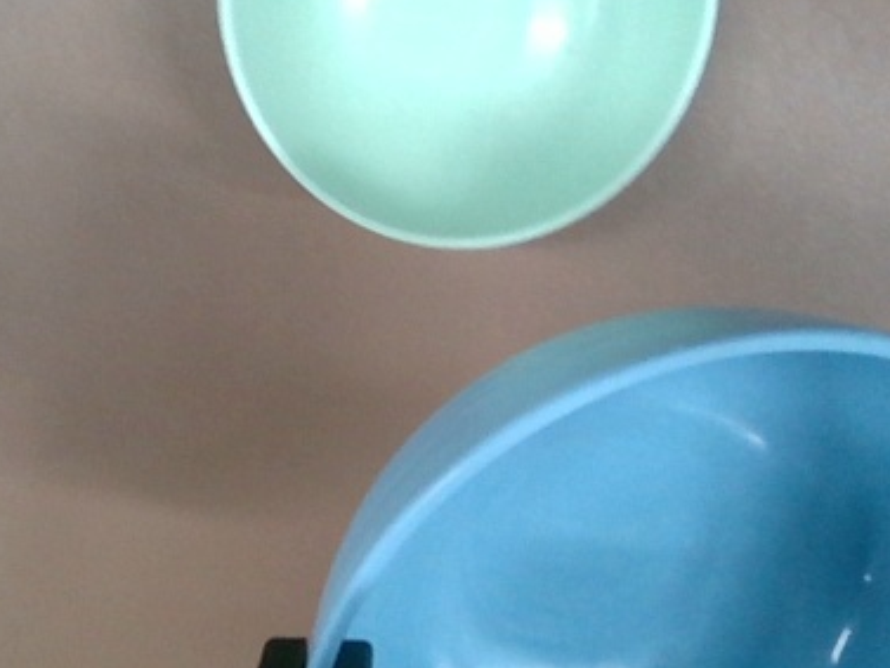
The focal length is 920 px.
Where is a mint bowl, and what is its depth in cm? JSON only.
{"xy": [468, 17], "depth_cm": 28.9}
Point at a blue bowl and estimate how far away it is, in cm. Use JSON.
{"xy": [721, 581], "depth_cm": 19.6}
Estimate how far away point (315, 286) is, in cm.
32.8
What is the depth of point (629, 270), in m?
0.329
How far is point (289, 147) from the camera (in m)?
0.261
